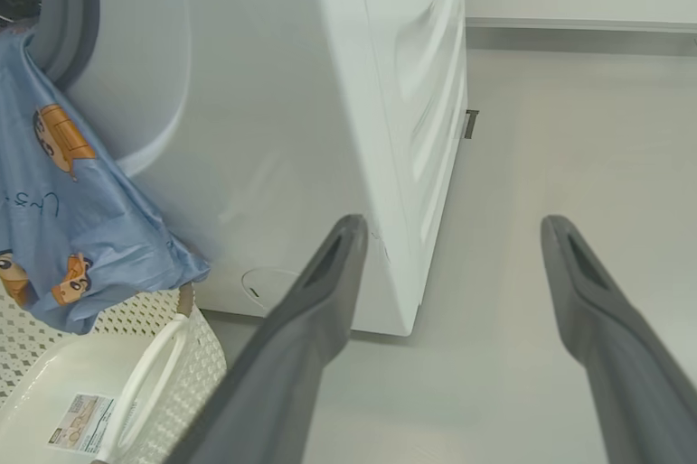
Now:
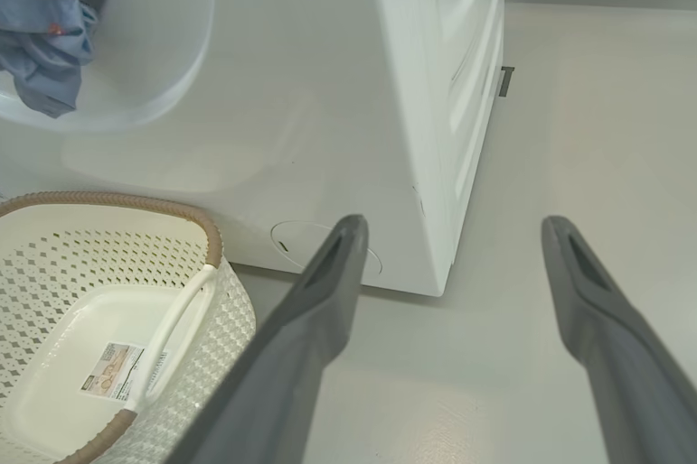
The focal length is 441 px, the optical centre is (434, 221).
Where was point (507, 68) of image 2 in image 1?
[472, 111]
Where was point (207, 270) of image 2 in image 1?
[179, 319]
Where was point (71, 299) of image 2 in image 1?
[39, 350]
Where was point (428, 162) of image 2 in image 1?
[392, 209]
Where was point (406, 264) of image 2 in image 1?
[373, 307]
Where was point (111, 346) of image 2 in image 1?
[79, 397]
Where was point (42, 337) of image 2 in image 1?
[9, 390]
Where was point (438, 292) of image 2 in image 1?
[407, 331]
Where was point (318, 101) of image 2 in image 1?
[286, 159]
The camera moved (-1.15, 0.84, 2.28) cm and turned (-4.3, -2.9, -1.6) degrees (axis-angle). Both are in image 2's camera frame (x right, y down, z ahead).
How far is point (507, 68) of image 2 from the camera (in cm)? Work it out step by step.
Match in image 1: (472, 111)
Lens distortion: small
Without the rotation = (472, 111) rotated by (4.3, 2.9, 1.6) degrees = (499, 76)
Disparity in x = 499 - 507 = -8 px, too small to triangulate
Depth ≈ 80.2 cm
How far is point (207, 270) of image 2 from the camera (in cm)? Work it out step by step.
Match in image 1: (179, 319)
Lens distortion: small
Without the rotation = (179, 319) rotated by (4.3, 2.9, 1.6) degrees = (209, 276)
Disparity in y = 276 - 270 = 6 px, too small to triangulate
Depth ≈ 36.1 cm
